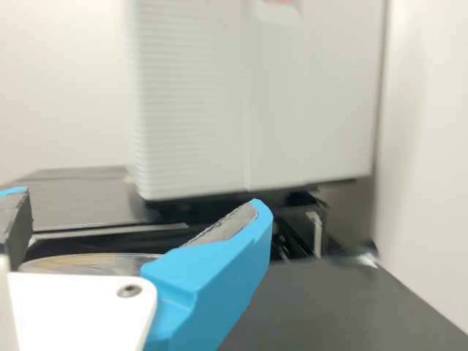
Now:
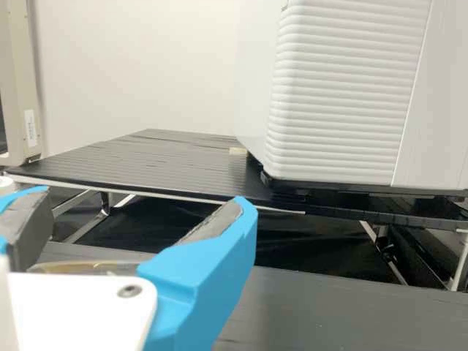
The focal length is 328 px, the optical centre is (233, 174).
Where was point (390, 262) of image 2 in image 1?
[280, 252]
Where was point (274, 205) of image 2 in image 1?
[159, 224]
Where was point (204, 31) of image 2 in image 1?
[87, 66]
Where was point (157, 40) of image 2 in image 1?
[38, 79]
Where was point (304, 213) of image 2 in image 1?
[186, 225]
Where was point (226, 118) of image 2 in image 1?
[124, 147]
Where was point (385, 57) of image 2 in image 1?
[215, 89]
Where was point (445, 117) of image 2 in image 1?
[272, 130]
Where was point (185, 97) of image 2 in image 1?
[78, 132]
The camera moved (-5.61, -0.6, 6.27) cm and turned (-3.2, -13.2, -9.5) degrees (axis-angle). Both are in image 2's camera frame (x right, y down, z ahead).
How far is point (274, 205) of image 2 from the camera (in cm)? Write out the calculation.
Match in image 1: (159, 224)
Lens distortion: small
With the camera's turn undone = (159, 224) rotated by (3.2, 13.2, 9.5) degrees = (230, 198)
Shift in x = 230 − 274 = -44 px
Pixels from centre = 230 − 233 = -3 px
Depth = (focal length × move right − pixels from centre × move ahead) / shift = (328 × (-5.61) − (-3) × 6.27) / (-44) = (-1840.08 − (-18.81)) / (-44) = -1821.27 / (-44) = 41.4 cm
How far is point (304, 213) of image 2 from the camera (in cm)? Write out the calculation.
Match in image 1: (186, 225)
Lens distortion: small
With the camera's turn undone = (186, 225) rotated by (3.2, 13.2, 9.5) degrees = (256, 204)
Shift in x = 256 − 304 = -48 px
Pixels from centre = 256 − 233 = 23 px
Depth = (focal length × move right − pixels from centre × move ahead) / shift = (328 × (-5.61) − 23 × 6.27) / (-48) = (-1840.08 − 144.21) / (-48) = -1984.29 / (-48) = 41.3 cm
